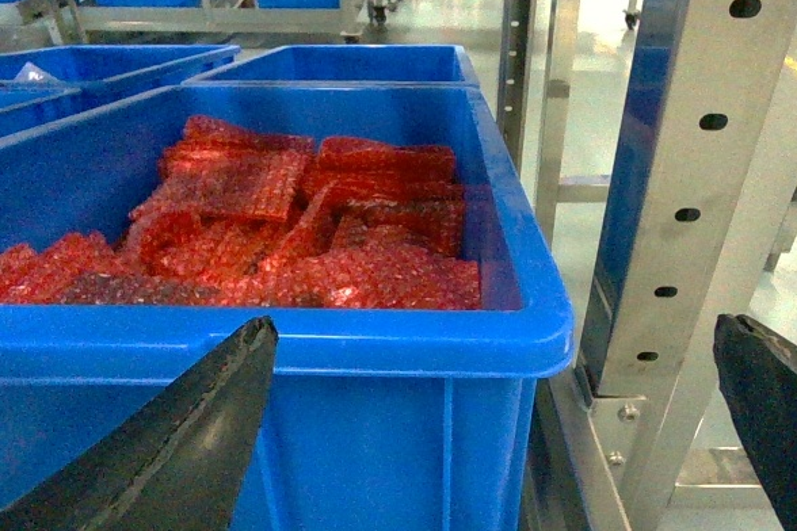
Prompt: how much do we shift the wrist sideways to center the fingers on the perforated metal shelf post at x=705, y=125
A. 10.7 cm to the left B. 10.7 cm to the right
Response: B.

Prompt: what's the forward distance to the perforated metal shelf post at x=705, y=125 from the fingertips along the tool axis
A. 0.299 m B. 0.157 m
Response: B.

